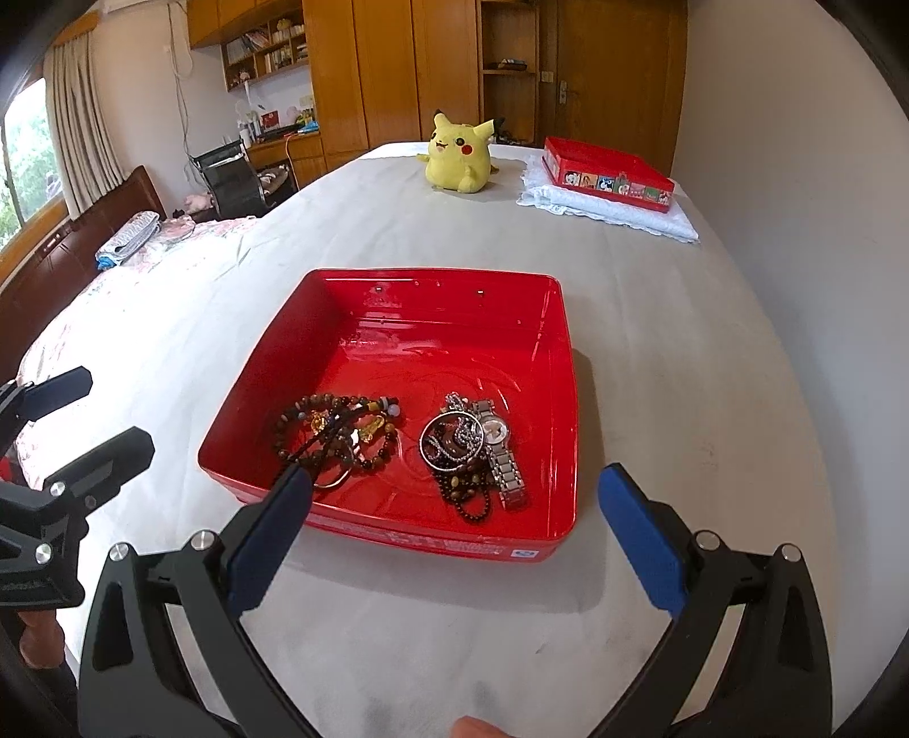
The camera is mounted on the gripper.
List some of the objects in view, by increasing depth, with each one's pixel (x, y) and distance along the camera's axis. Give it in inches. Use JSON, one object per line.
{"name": "silver wristwatch", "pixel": [505, 471], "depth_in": 9.4}
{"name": "brown beaded bracelet", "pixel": [455, 488], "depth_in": 9.4}
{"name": "brown beaded bracelet", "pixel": [331, 416], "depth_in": 10.6}
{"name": "red open box", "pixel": [417, 336], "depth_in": 13.7}
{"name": "yellow Pikachu plush toy", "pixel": [458, 159], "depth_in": 21.4}
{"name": "white folded cloth", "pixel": [539, 191], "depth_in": 22.1}
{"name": "black office chair", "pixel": [235, 187], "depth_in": 69.9}

